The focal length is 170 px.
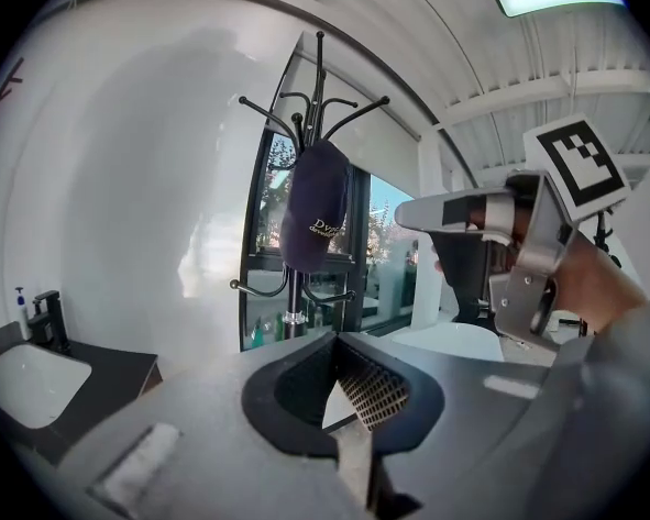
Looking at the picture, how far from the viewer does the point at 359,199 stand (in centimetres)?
109.4

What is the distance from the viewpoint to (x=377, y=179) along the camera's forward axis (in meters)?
1.188

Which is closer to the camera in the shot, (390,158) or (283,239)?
(283,239)

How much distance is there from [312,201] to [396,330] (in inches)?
63.53

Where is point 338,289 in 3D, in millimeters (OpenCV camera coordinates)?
(94, 215, 1182)

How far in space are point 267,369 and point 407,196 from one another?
1651mm

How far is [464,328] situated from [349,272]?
123.8 cm

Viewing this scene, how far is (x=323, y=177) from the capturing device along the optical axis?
27.3cm

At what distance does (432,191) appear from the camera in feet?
4.575

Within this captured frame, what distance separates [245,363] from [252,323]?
1.084 m

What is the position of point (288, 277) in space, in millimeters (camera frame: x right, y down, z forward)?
(-80, 39, 360)

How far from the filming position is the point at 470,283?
115 millimetres

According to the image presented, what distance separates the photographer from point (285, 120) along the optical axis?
2.332 feet

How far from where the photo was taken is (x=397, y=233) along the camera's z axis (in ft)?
4.678

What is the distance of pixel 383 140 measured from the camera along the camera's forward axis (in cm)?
112.5

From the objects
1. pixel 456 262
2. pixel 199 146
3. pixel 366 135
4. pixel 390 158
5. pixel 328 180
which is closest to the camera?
pixel 456 262

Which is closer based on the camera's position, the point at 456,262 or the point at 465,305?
the point at 456,262

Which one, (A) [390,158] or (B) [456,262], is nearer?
(B) [456,262]

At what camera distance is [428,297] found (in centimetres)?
139.8

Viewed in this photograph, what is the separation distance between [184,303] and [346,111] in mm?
1401

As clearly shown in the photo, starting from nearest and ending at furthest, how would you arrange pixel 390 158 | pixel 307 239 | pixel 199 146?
pixel 307 239 → pixel 199 146 → pixel 390 158

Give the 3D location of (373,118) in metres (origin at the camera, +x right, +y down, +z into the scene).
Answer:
(0.382, -1.150, 1.056)

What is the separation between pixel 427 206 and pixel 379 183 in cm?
129.9
